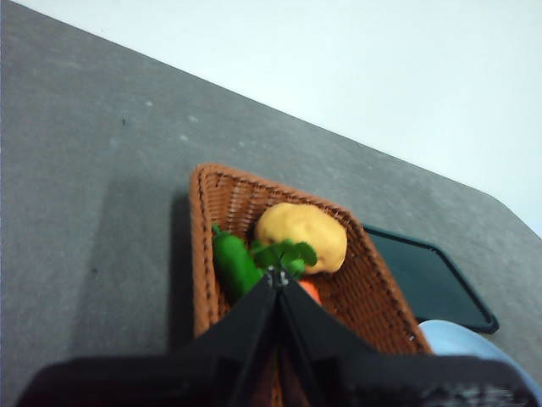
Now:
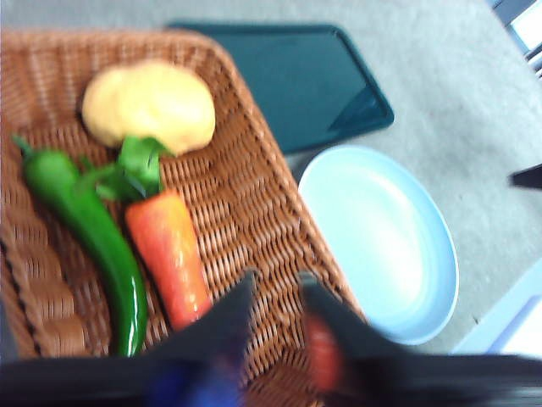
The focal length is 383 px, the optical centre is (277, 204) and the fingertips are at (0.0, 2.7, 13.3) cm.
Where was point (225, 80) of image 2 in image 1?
[355, 234]
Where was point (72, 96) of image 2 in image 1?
[249, 217]
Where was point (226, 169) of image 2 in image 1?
[347, 299]
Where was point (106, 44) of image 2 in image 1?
[282, 190]
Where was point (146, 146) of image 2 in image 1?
[298, 248]
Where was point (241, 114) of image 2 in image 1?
[366, 256]
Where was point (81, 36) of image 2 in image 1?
[270, 181]
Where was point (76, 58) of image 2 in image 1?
[262, 192]
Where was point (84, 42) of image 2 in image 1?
[271, 184]
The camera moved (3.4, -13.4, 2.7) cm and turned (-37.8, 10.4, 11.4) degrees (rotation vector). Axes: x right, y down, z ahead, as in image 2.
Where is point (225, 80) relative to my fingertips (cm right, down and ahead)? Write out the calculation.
In image 1: (355, 234)
Lens distortion: small
Without the rotation = (355, 234) rotated by (37.8, -10.4, -11.4) degrees = (267, -57)
Disparity in y = -57 - 80 = -137 px
Pixels from centre = -57 - 204 = -261 px
Depth = (focal length · move down - pixels from centre · move ahead) / disparity = (383 · (-13.4) - (-261) · 2.7) / (-137) = (-5132.2 - (-704.7)) / (-137) = -4427.5 / (-137) = 32.3 cm
Right of the camera ≈ -4.3 cm
Down from the camera ≈ -10.3 cm
From the fingertips = (right, down, depth) - fingertips = (-4.3, -10.3, 32.3) - (0.0, 2.7, 13.3) = (-4.3, -13.0, 19.0) cm
Between the fingers? no
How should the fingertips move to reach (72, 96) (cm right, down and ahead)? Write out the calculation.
In image 1: (249, 217)
Lens distortion: small
Without the rotation = (249, 217) rotated by (37.8, -10.4, -11.4) degrees = (133, -60)
Disparity in y = -60 - 96 = -156 px
Pixels from centre = -60 - 204 = -264 px
Depth = (focal length · move down - pixels from centre · move ahead) / disparity = (383 · (-13.4) - (-264) · 2.7) / (-156) = (-5132.2 - (-712.8)) / (-156) = -4419.4 / (-156) = 28.3 cm
Right of the camera ≈ -15.0 cm
Down from the camera ≈ -7.9 cm
From the fingertips = (right, down, depth) - fingertips = (-15.0, -7.9, 28.3) - (0.0, 2.7, 13.3) = (-15.0, -10.6, 15.0) cm
Between the fingers? no
